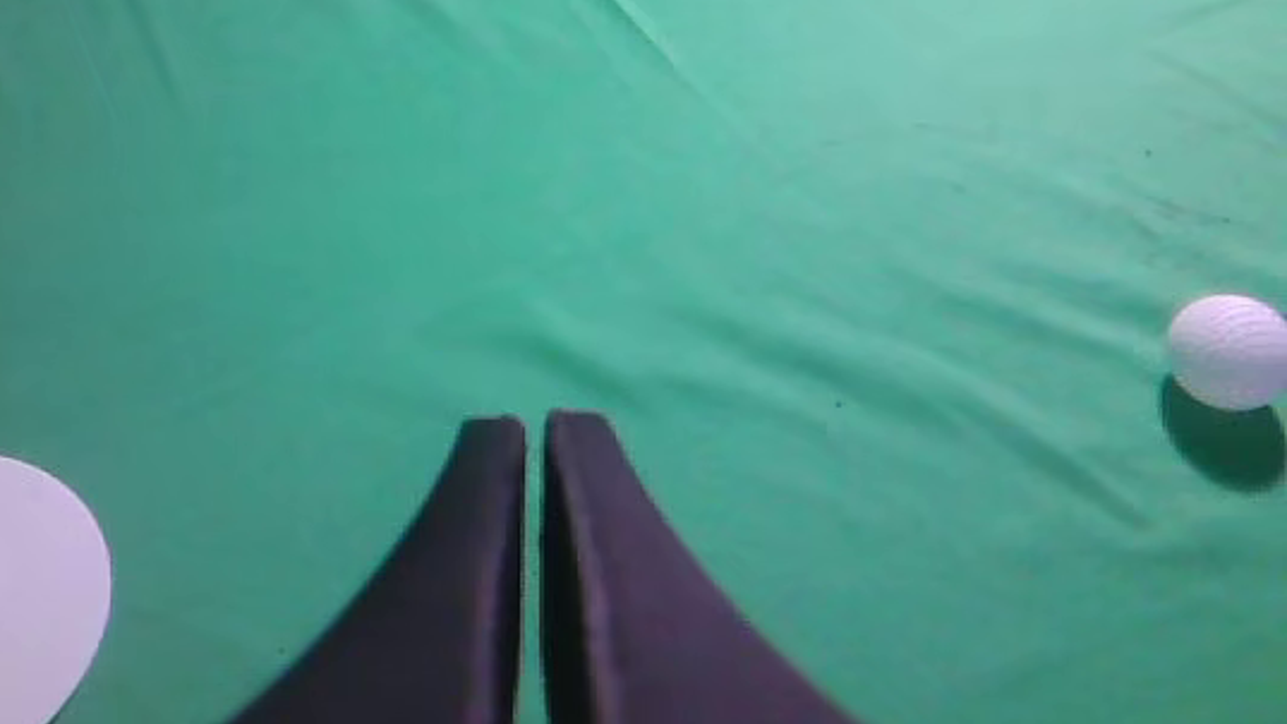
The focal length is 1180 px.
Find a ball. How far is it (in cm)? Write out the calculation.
Pixel: (1225, 336)
Edges: (1227, 296), (1227, 408)
Span in the image = 408 - 296 = 112 px
Actual span: about 3.8 cm
Depth = focal length * actual span / span in the image = 1180 * 3.8 / 112 = 40.0 cm
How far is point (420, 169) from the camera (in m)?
0.518
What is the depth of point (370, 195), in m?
0.507
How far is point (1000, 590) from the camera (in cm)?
37.2
